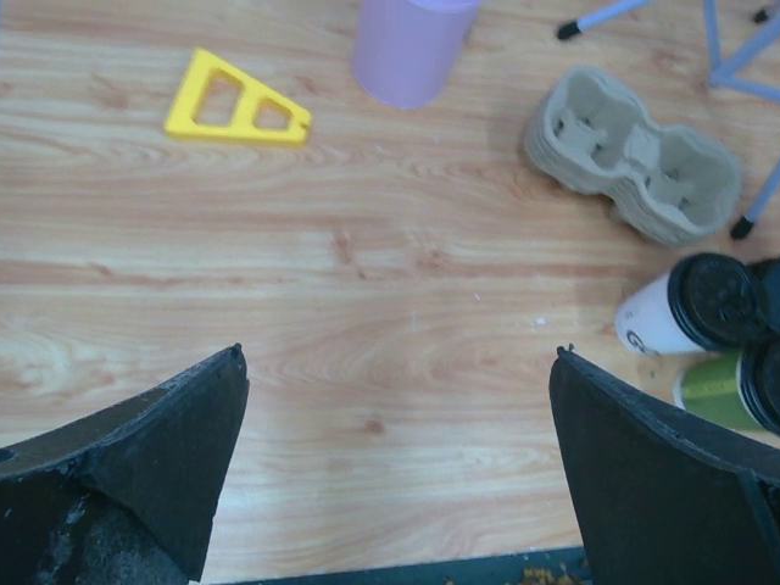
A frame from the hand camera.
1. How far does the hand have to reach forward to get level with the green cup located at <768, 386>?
~0.134m
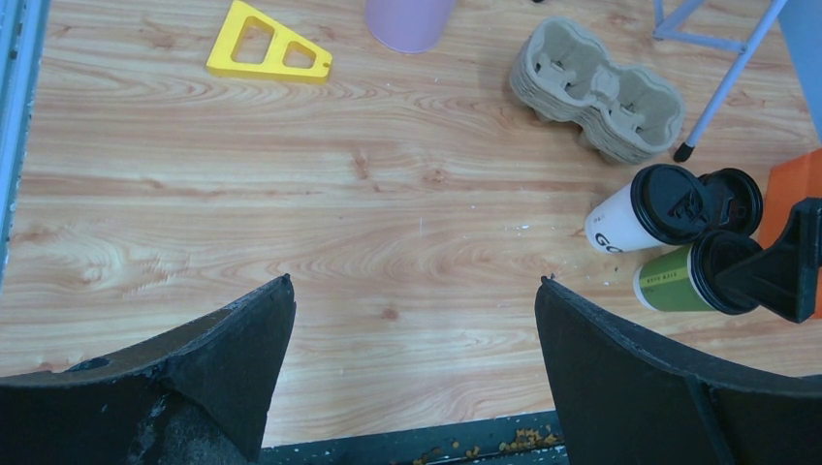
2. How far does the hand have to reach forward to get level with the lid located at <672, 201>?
~0.221m
